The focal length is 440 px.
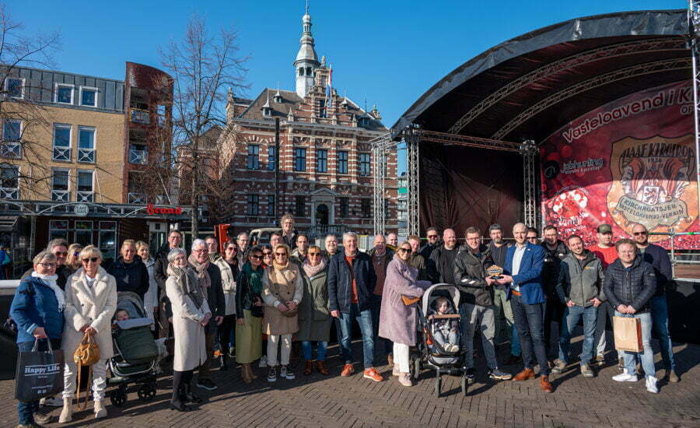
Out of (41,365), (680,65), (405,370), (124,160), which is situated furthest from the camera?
(124,160)

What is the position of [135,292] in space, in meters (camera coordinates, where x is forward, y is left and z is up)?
(5.55, 2.69, -0.99)

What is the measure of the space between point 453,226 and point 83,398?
1136cm

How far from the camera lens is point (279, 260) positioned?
5695 millimetres

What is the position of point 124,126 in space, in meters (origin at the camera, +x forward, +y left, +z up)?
(24.83, 12.66, 4.92)

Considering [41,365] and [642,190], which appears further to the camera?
[642,190]

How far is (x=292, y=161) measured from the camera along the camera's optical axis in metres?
30.7

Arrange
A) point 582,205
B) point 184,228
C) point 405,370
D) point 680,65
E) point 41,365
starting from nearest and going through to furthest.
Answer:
point 41,365 → point 405,370 → point 680,65 → point 582,205 → point 184,228

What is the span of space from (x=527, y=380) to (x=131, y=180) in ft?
78.9

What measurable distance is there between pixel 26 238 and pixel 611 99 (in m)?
23.9

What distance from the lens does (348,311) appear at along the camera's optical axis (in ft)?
19.2

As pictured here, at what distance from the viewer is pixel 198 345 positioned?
4758 mm

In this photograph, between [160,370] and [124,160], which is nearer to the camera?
[160,370]

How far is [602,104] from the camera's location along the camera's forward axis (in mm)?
13398

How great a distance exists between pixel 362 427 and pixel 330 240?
2.59 m

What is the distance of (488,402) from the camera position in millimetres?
4824

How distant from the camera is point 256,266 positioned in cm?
593

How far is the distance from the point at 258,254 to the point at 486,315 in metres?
3.08

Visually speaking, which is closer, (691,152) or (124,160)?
(691,152)

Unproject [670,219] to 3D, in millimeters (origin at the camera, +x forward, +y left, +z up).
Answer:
(11875, -8604, -136)

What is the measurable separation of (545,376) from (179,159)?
677 inches

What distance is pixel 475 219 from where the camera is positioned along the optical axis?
14.8 metres

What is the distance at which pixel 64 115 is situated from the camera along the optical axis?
77.5 feet
